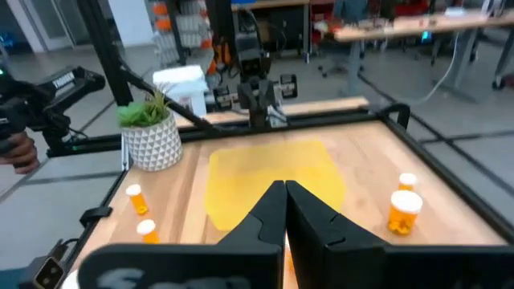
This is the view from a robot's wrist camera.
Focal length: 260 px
Prompt: The white cap seen at column 405, row 200: still ahead of the fingertips after they advance 6 in in the direction they face?
Response: yes

Prompt: The white cap seen at column 405, row 200: left or right of the hand?
Response: right

Prompt: Based on the wrist camera, what up or down move of the end effector aligns it with the white cap seen at column 405, row 200, in inches?
Response: 6.8 in down

